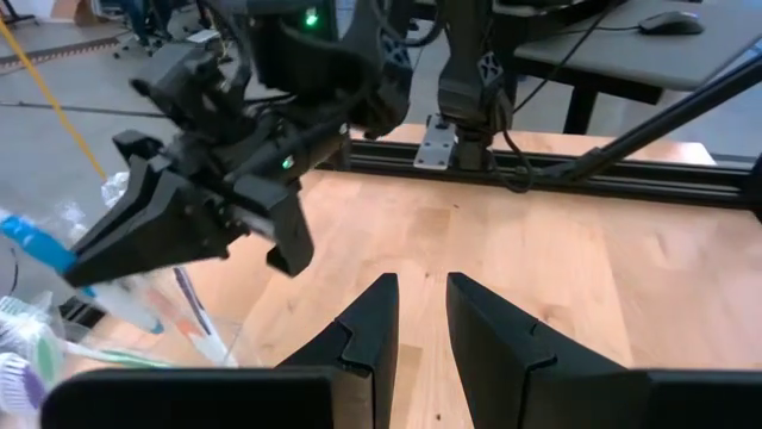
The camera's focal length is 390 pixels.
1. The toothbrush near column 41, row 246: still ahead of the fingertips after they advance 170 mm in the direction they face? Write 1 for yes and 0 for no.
0
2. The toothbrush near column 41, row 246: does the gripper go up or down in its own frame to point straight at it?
Down.
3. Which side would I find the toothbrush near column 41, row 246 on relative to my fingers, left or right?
Left.
